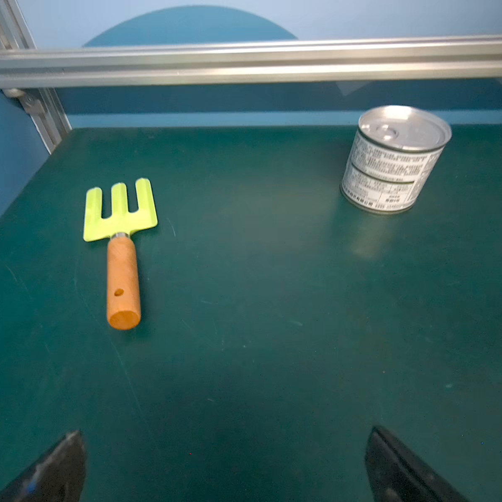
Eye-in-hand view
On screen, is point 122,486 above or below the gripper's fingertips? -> Below
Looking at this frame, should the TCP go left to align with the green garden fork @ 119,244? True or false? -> True
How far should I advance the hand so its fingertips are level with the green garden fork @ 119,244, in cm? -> 15.3
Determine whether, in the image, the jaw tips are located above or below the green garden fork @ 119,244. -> Below
